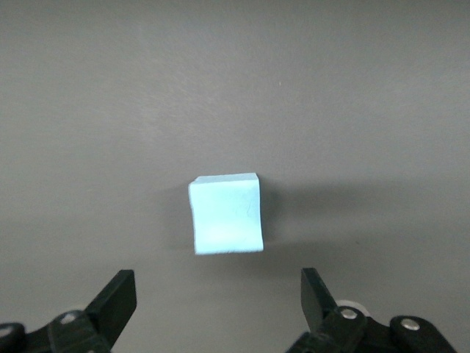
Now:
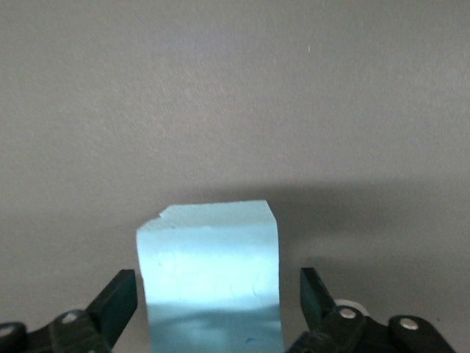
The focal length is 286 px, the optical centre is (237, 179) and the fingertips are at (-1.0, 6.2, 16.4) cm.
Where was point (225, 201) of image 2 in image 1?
[231, 173]
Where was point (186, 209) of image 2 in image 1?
[210, 177]
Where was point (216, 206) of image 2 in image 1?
[227, 176]
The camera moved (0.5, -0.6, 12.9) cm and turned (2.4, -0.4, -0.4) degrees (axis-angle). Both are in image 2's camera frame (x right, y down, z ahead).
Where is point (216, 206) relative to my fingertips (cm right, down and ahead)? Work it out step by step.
Match in image 1: (227, 176)
Lens distortion: small
Corrected for the turn = (227, 176) rotated by (-2.4, 0.4, 0.4) degrees = (229, 188)
Shift in y = 188 - 206 = -18 px
Pixels from centre = 188 - 179 = 9 px
Depth = (focal length * move down - pixels from centre * move ahead) / shift = (286 * (-0.6) - 9 * 12.9) / (-18) = (-171.6 - 116.1) / (-18) = -287.7 / (-18) = 16.0 cm
Right of the camera = (x - centre x) * depth / focal length = (216 - 237) * 16.0 / 286 = -1.2 cm
Down from the camera = (y - centre y) * depth / focal length = (206 - 179) * 16.0 / 286 = 1.5 cm
From the fingertips = (right, down, depth) - fingertips = (-1.2, 1.5, 16.0) - (-1.0, 6.2, 16.4) = (-0.2, -4.7, -0.4) cm
Between the fingers? no
